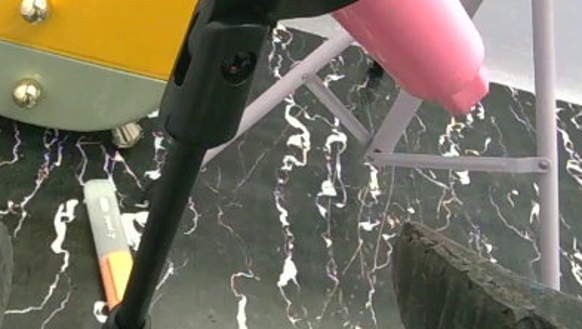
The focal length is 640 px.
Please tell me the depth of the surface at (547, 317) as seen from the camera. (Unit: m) Around 0.093 m
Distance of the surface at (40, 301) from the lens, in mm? Around 417 mm
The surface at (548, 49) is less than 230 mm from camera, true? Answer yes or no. No
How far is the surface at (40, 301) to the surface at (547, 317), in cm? Around 38.9 cm
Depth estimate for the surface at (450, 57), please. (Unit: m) Around 0.213 m
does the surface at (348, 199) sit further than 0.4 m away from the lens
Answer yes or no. Yes
